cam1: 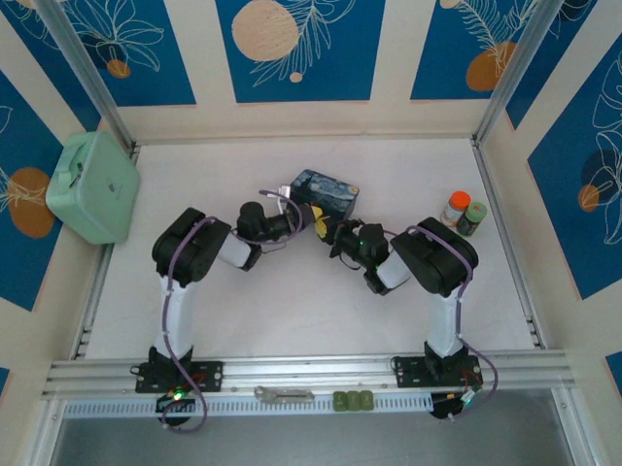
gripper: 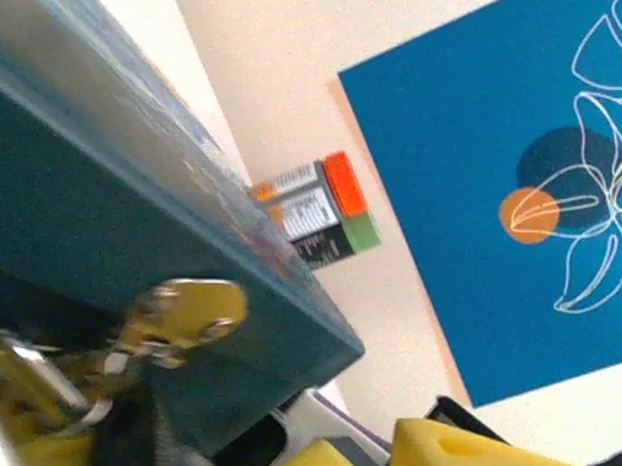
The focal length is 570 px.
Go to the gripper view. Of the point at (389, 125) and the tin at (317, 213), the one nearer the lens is the tin at (317, 213).
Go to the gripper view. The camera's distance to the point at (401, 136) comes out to 65.7cm.
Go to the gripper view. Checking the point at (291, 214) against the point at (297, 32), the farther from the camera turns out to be the point at (297, 32).
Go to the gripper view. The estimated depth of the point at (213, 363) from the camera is 10.6cm.
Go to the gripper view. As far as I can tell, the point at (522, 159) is 64.9cm from the camera.
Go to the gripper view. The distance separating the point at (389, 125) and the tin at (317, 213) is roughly 24.6cm.
